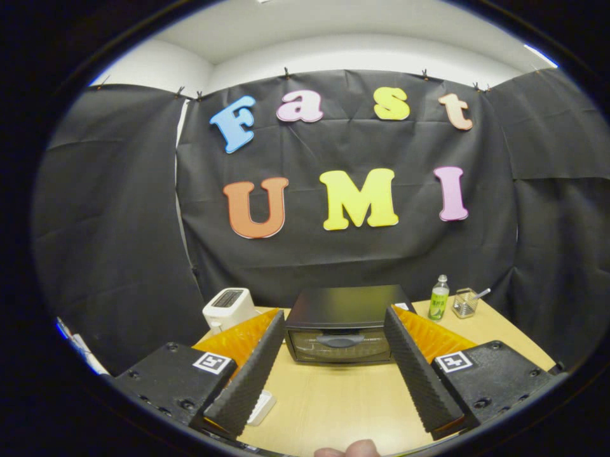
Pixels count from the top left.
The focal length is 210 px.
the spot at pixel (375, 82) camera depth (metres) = 0.78
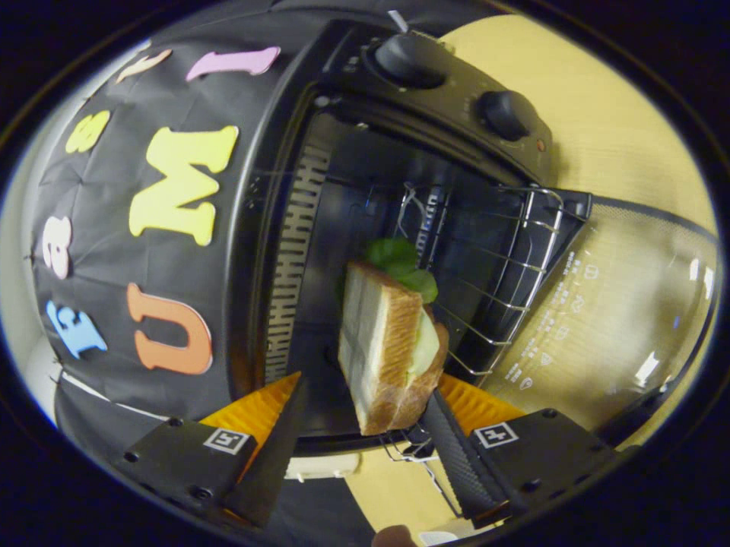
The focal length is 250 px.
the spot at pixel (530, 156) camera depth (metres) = 0.11
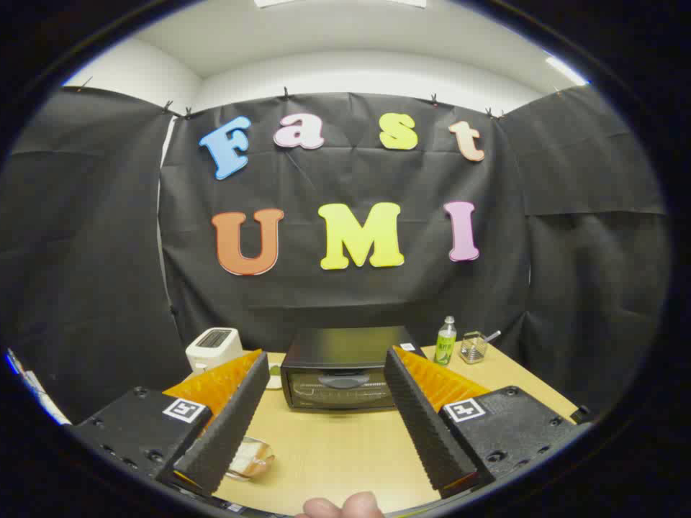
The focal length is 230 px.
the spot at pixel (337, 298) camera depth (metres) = 0.94
